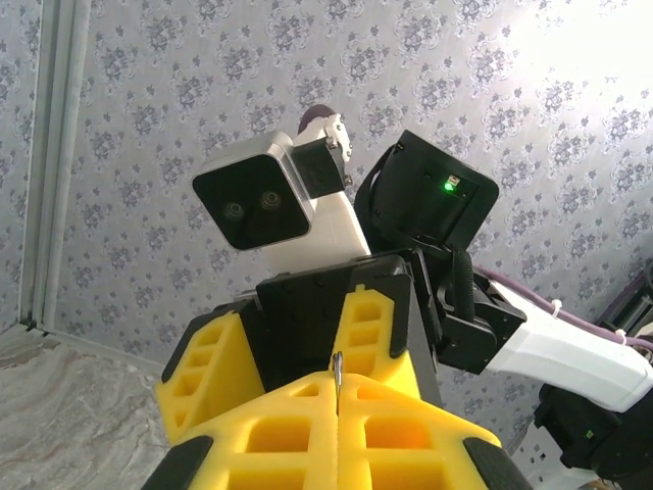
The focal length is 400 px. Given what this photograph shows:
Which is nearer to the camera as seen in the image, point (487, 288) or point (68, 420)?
point (487, 288)

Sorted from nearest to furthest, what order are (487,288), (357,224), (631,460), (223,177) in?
1. (223,177)
2. (357,224)
3. (487,288)
4. (631,460)

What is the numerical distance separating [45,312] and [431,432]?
90.5 centimetres

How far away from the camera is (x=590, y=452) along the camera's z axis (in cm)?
38.0

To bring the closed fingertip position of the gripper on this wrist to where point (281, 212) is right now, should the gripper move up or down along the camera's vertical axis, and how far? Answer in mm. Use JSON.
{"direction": "up", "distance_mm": 49}

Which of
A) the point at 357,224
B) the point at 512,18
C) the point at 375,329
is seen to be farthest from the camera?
the point at 512,18

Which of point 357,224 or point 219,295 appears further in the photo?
point 219,295

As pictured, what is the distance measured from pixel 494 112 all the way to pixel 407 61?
15.3cm

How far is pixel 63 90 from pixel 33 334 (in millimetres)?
435

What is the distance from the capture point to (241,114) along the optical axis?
621 millimetres

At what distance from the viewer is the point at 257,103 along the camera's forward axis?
61.4cm

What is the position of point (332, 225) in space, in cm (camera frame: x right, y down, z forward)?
(0.0, -0.9, 18.5)

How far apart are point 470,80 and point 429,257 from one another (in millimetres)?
440

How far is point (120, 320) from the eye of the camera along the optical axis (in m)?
0.783

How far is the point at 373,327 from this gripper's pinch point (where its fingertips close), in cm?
4.6

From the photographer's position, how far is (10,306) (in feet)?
2.314

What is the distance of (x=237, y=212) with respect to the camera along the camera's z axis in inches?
6.62

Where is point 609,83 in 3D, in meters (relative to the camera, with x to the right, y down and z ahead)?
(0.408, -0.238, 0.581)

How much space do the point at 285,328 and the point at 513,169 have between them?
1.870 feet

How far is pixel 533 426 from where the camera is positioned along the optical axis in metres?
0.446

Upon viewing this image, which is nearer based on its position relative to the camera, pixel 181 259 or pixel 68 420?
pixel 68 420

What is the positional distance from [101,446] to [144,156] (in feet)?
1.468

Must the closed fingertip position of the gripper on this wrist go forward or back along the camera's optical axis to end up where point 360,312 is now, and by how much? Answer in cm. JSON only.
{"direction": "forward", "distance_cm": 5.4}

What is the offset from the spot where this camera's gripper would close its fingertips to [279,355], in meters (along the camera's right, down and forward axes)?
(-0.027, 0.019, 0.102)

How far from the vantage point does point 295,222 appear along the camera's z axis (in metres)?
0.168

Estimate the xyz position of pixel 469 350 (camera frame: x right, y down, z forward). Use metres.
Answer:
(0.094, 0.071, 0.271)

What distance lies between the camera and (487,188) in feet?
0.791
